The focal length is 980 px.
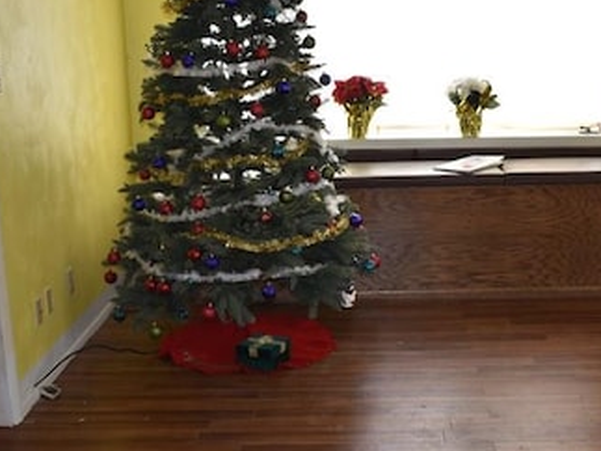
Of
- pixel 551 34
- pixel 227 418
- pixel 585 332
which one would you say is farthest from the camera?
pixel 551 34

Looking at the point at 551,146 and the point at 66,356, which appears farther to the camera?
the point at 551,146

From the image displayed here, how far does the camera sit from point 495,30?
560 cm

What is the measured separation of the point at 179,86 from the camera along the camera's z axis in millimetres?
4415

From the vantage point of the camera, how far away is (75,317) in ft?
15.6

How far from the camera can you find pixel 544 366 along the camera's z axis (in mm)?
4270

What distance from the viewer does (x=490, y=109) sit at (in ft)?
18.4

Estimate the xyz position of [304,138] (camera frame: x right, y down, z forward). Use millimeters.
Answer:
(19, -391, 4423)

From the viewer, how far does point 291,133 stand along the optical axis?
440 centimetres

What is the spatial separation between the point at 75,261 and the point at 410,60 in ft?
7.36

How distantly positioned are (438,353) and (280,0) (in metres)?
1.75

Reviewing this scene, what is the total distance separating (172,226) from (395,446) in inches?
59.2

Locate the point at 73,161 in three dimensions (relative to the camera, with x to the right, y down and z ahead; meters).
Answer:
(-1.07, -0.31, 4.75)

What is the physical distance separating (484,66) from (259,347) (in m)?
2.33

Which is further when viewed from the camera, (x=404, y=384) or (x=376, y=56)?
(x=376, y=56)

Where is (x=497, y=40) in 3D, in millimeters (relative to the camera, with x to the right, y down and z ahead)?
(1151, -1081, 5616)

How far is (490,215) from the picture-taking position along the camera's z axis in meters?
5.13

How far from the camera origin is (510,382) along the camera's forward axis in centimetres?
409

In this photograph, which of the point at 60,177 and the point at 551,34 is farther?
the point at 551,34

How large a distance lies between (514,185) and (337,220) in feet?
3.79

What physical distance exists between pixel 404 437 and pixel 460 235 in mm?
1742

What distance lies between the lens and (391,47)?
223 inches

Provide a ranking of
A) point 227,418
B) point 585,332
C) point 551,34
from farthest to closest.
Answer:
point 551,34 > point 585,332 > point 227,418
